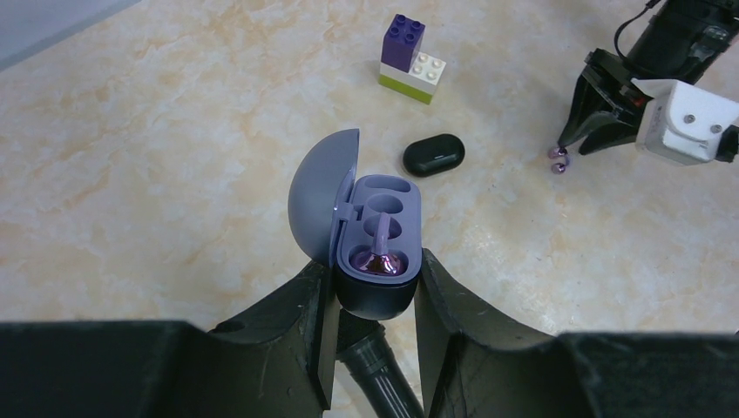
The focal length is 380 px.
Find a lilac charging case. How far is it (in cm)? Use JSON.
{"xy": [337, 206], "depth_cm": 12.5}
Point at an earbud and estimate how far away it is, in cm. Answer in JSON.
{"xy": [558, 152], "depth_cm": 41.5}
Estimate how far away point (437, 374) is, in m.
0.094
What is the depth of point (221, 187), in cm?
39.0
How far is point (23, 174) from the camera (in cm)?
38.4
